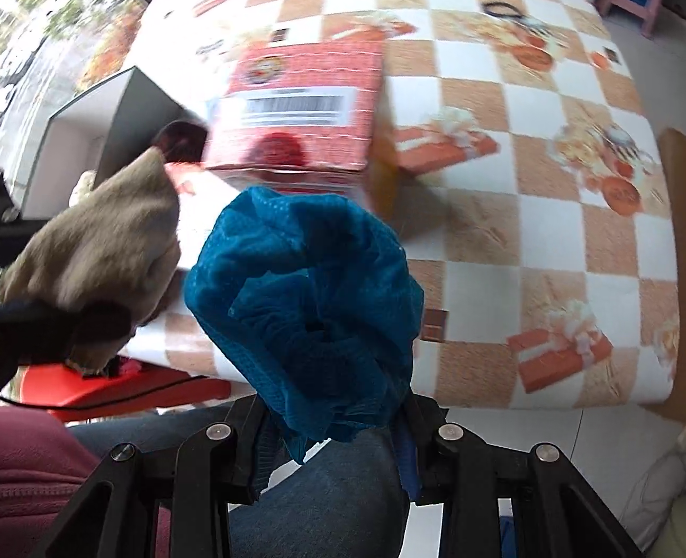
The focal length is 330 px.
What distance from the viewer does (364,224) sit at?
0.241ft

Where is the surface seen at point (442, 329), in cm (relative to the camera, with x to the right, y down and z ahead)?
(7.7, 3.9, 24.4)

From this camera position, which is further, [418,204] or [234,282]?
[418,204]

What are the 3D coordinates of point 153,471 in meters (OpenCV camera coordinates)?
(-0.048, 0.048, 0.061)

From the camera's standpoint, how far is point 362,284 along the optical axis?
0.249ft

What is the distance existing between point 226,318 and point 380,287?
3.6 cm

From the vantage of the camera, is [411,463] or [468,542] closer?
[468,542]

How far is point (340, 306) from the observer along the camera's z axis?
0.08 metres

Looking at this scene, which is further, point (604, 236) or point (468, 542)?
point (604, 236)

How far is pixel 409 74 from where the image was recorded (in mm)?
279

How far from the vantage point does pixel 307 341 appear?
0.08 metres

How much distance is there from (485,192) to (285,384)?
9.66 inches

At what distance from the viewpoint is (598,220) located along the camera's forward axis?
8.88 inches

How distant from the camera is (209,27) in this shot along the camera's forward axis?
0.35 m

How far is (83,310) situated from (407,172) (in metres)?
0.26

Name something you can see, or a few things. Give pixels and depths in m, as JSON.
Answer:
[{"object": "crumpled blue cloth", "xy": [310, 306], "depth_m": 0.076}]

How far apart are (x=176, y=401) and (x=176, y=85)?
67.6 cm

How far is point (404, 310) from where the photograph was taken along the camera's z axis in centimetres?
7.8
